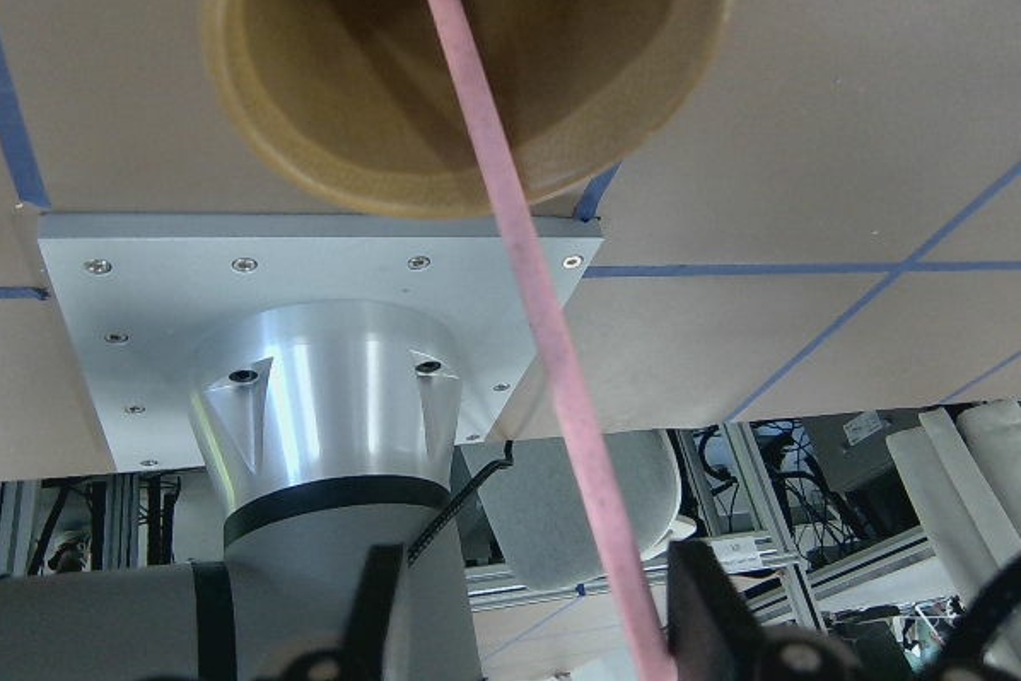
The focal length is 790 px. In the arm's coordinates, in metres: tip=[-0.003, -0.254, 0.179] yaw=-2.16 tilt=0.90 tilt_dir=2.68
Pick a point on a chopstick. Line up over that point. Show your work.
Chopstick: pixel (509, 229)
Spot straight below the gripper: (414, 7)
Gap right in the image ≈ 0.004 m
Gap up in the image ≈ 0.054 m (measured in the arm's xy plane; from this camera angle, the point appears below the landing spot)
Image right, in the arm's axes = (cos(yaw), sin(yaw)) = (cos(-2.16), sin(-2.16)) = (-0.556, -0.831)
Image up, in the arm's axes = (-sin(yaw), cos(yaw)) = (0.831, -0.556)
Move = gap right × image right + gap up × image up = 0.004 × (-0.556, -0.831) + 0.054 × (0.831, -0.556) = (0.043, -0.033) m
Target = tip + move = (-0.003, -0.254) + (0.043, -0.033) = (0.040, -0.287) m
Length of the move = √(0.043² + (-0.033)²) = 0.054 m
Lined up already (within 0.02 m)? 0.054 ≥ 0.02, so no
